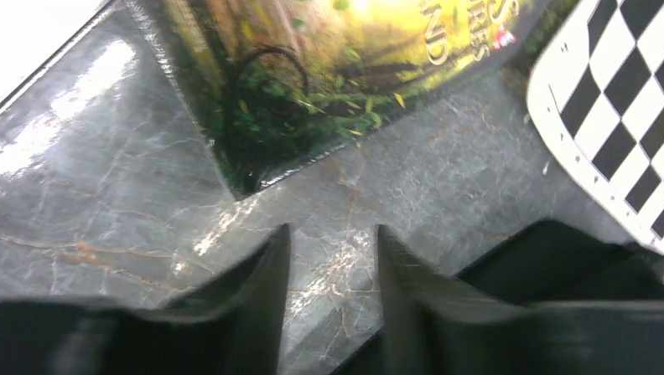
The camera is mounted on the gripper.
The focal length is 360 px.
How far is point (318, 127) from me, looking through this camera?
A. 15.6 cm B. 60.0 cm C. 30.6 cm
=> A
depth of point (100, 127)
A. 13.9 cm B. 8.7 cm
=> A
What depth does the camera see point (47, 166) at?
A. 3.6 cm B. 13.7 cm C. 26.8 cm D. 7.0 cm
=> B
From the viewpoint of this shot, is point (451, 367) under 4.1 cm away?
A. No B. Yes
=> A
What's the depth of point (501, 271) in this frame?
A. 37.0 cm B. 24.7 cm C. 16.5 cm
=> B
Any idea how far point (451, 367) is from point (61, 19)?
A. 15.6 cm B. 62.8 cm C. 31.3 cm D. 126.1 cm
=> A
